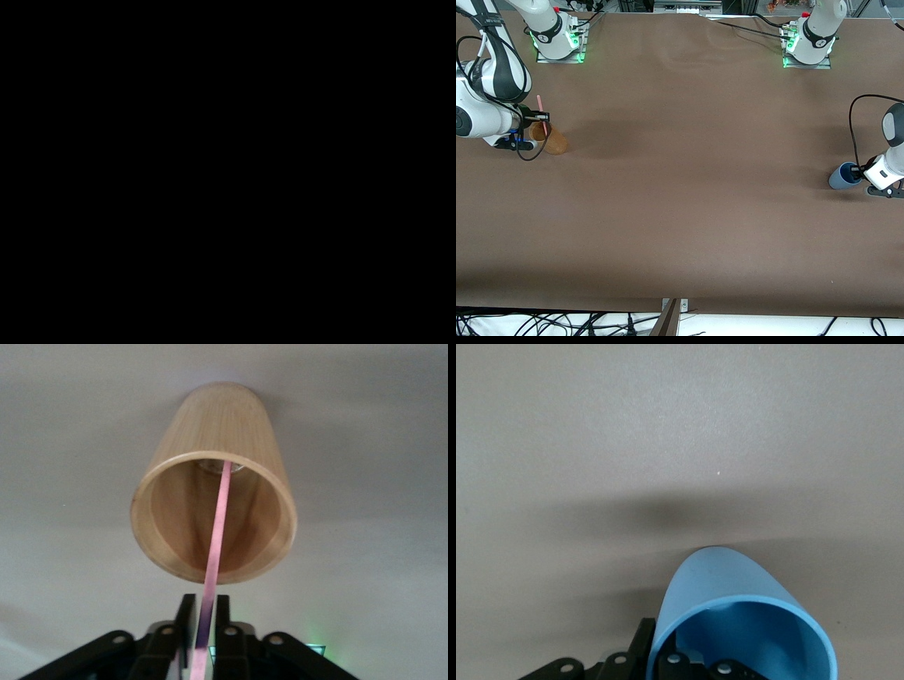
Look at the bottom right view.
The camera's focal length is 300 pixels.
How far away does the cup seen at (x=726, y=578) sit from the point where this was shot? Its depth is about 14.3 cm.
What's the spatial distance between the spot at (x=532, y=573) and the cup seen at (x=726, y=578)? They're about 14.9 cm apart.
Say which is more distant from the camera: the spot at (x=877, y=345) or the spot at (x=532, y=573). The spot at (x=532, y=573) lies farther out.
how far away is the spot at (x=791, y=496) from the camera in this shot The camera is 20.3 cm from the spot at (x=791, y=496).
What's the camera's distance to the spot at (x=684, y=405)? Roughly 19.0 cm from the viewpoint.
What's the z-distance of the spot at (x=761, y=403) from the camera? Its depth is about 19.0 cm.
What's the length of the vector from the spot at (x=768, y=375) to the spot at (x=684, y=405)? Approximately 5.4 cm.
